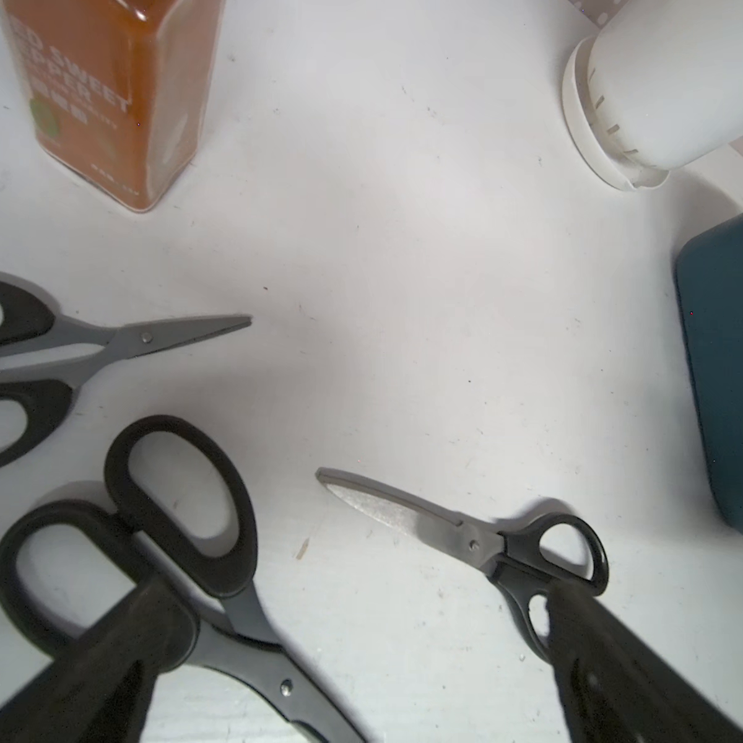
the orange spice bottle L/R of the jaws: left
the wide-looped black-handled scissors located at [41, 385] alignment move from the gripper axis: left by 10.3 cm, up by 2.1 cm
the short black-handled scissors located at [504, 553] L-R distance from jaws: right by 7.1 cm
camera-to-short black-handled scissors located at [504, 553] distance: 20.3 cm
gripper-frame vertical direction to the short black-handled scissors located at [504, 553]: down
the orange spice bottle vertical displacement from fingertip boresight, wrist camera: up by 10.4 cm
